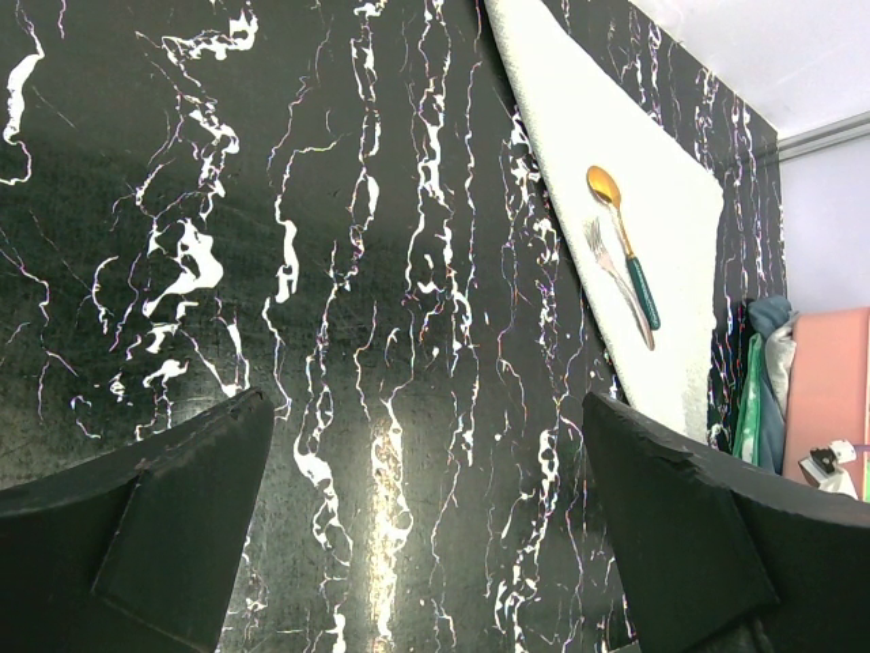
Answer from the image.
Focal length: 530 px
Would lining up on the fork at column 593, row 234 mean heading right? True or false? True
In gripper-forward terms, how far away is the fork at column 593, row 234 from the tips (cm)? Roughly 33.0 centimetres
